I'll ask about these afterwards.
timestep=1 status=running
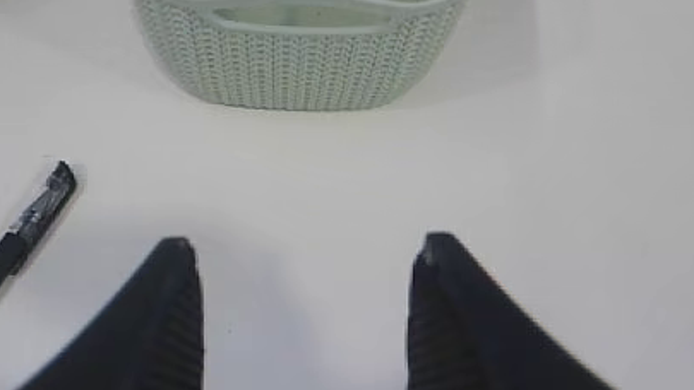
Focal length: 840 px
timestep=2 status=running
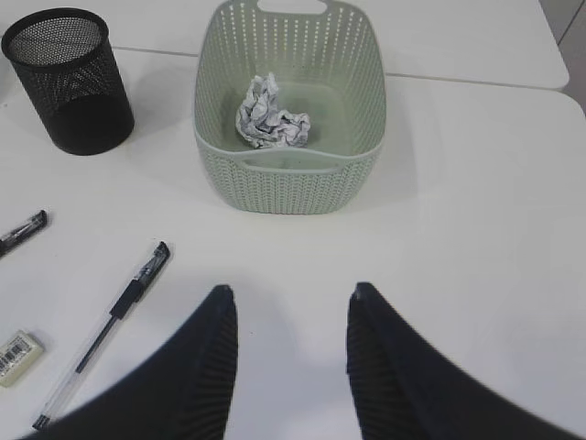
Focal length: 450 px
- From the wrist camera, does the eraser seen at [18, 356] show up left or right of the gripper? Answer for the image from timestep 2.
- left
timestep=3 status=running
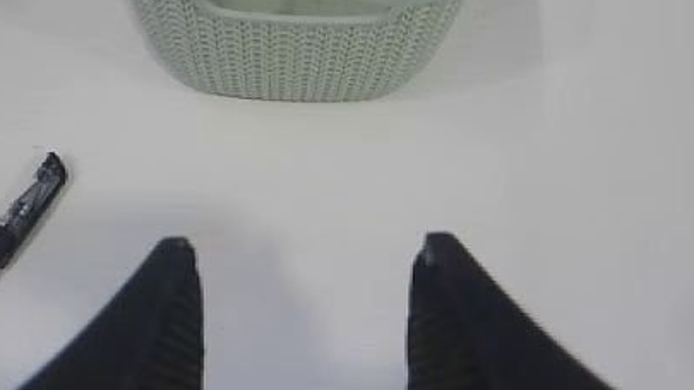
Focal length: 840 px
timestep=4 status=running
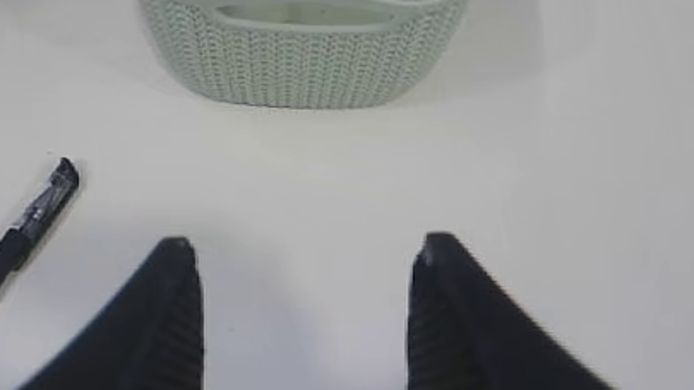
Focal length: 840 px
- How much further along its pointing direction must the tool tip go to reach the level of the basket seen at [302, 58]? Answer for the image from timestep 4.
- 8.8 in
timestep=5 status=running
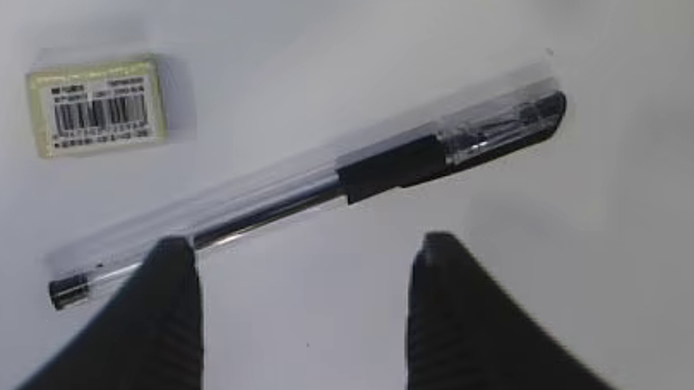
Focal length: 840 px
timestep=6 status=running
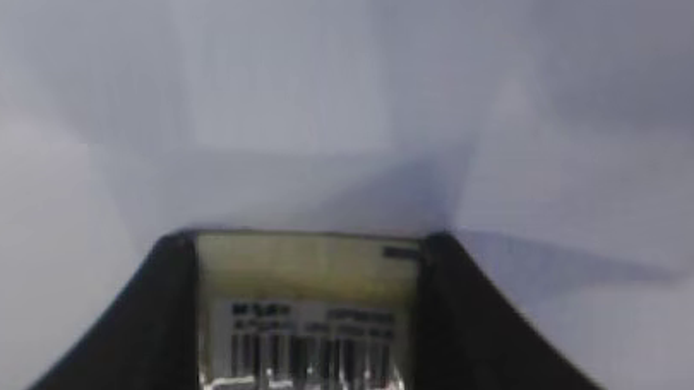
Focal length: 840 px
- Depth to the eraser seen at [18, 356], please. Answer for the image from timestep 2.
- 12.1 in
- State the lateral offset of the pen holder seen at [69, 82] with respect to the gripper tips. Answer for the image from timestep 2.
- left 6.8 in
